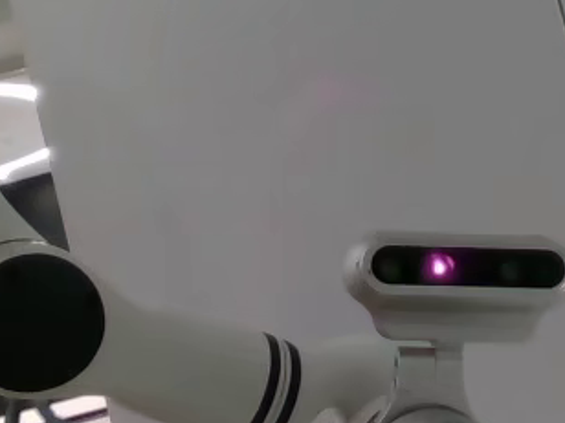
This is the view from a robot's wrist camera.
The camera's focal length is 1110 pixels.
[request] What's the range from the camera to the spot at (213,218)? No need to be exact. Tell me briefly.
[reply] From the viewpoint of this photo, the spot at (213,218) is 77 cm away.
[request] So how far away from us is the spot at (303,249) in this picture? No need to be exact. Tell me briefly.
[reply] The z-distance from the camera to the spot at (303,249) is 76 cm.
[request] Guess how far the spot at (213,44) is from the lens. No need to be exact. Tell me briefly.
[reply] In camera coordinates, the spot at (213,44) has a depth of 77 cm.
